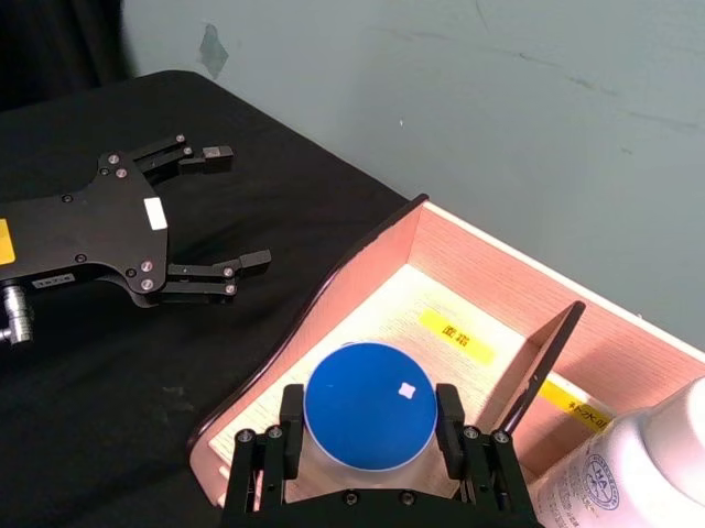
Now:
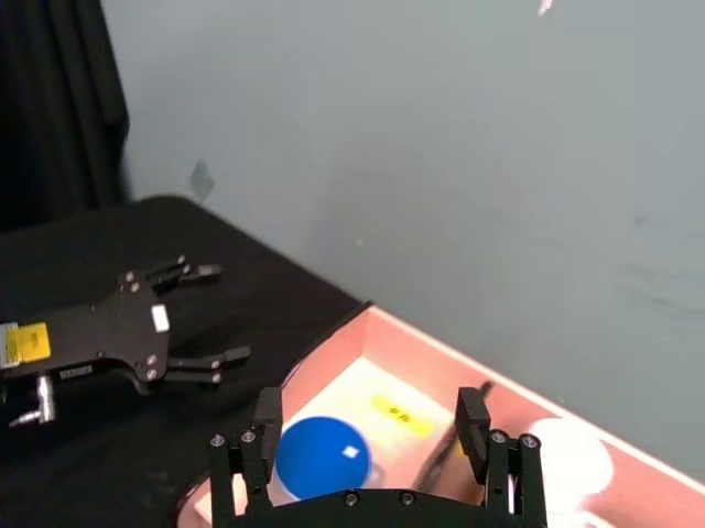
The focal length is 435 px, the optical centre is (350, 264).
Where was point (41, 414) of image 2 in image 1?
[12, 333]
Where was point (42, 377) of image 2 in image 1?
[10, 288]
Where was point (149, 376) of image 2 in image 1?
[144, 287]
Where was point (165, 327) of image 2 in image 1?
[163, 225]
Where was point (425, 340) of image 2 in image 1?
[496, 246]
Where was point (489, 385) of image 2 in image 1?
[580, 306]
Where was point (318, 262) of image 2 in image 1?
[351, 149]
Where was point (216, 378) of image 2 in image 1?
[230, 290]
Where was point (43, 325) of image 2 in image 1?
[3, 221]
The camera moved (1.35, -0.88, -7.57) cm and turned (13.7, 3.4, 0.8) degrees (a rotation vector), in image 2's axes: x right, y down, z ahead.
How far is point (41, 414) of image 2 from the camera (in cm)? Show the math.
Match in image 1: (12, 333)
Lens distortion: small
Without the rotation = (12, 333) rotated by (-13.7, -3.4, -0.8) degrees = (-57, 459)
Disparity in x = -57 - 41 = -98 px
Pixels from centre = -57 - 350 = -407 px
Depth = (focal length × move right - pixels from centre × move ahead) / disparity = (435 × 1.35 - (-407) × (-7.57)) / (-98) = (587.25 - 3080.99) / (-98) = -2493.74 / (-98) = 25.4 cm
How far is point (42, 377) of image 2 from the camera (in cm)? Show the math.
Match in image 1: (10, 288)
Lens distortion: small
Without the rotation = (10, 288) rotated by (-13.7, -3.4, -0.8) degrees = (-50, 406)
Disparity in x = -50 - 42 = -92 px
Pixels from centre = -50 - 350 = -400 px
Depth = (focal length × move right - pixels from centre × move ahead) / disparity = (435 × 1.35 - (-400) × (-7.57)) / (-92) = (587.25 - 3028) / (-92) = -2440.75 / (-92) = 26.5 cm
